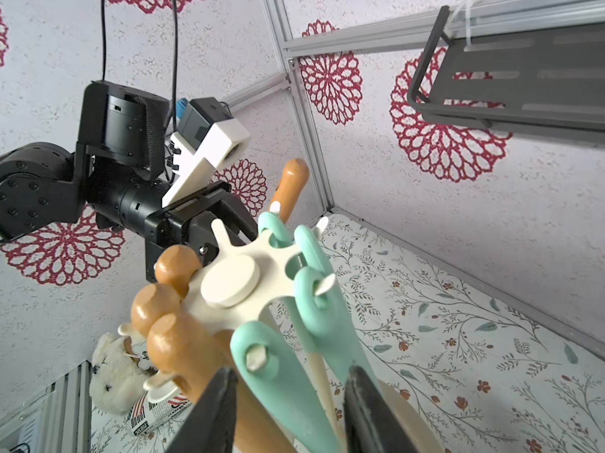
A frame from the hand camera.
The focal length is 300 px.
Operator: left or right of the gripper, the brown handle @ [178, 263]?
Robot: Left.
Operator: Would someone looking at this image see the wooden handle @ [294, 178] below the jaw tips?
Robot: No.
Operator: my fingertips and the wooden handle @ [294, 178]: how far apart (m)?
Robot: 0.133 meters.
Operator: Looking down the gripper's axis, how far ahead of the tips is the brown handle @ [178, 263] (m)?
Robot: 0.057 meters.
